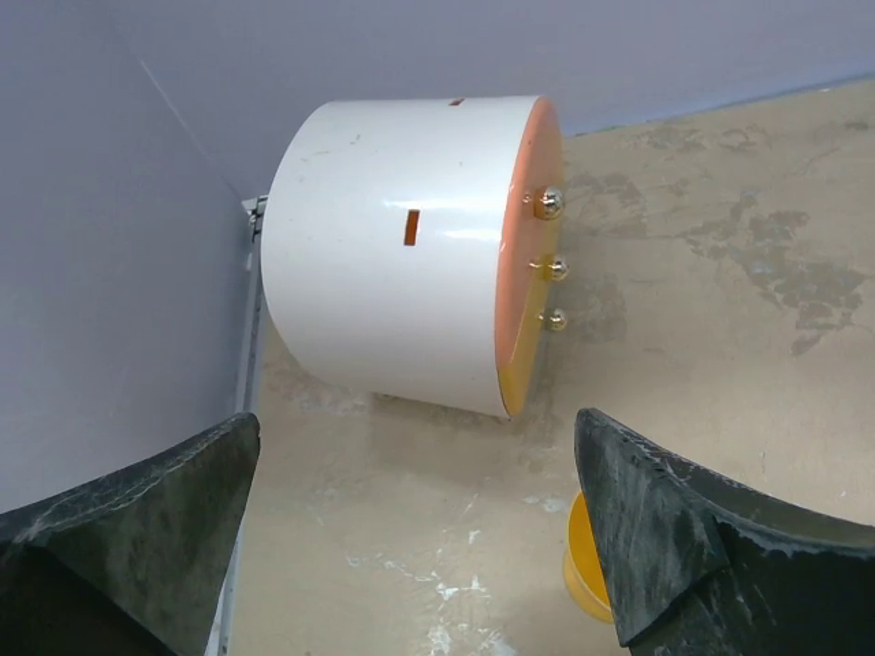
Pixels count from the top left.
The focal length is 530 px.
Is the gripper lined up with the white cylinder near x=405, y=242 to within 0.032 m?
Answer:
No
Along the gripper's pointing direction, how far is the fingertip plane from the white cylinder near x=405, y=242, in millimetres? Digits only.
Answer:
175
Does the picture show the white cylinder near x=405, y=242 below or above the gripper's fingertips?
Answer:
Above
